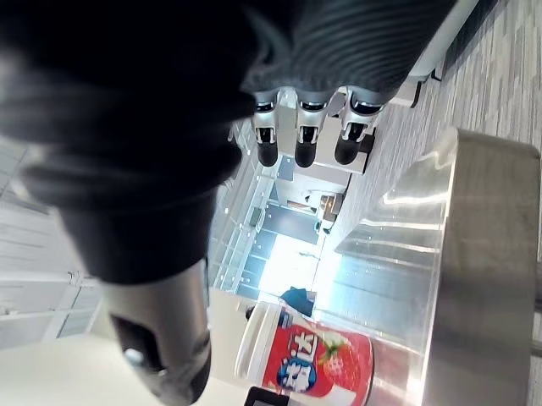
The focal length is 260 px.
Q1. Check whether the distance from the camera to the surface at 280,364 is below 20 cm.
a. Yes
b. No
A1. a.

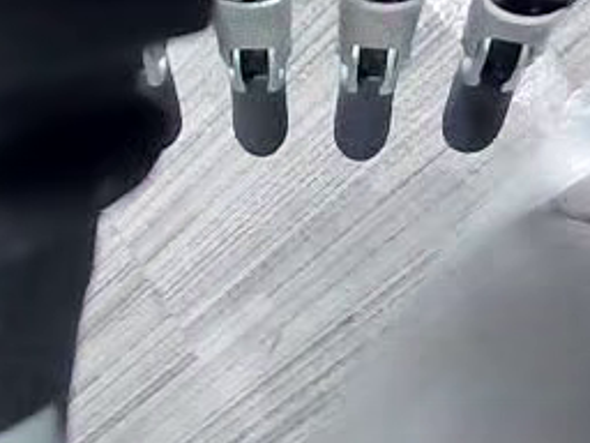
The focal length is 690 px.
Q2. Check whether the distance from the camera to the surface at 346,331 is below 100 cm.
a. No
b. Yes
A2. b.

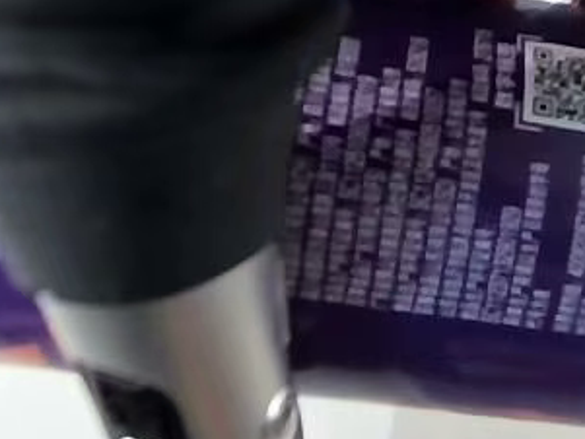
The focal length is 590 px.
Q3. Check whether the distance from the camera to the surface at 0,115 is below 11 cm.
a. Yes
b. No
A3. a.

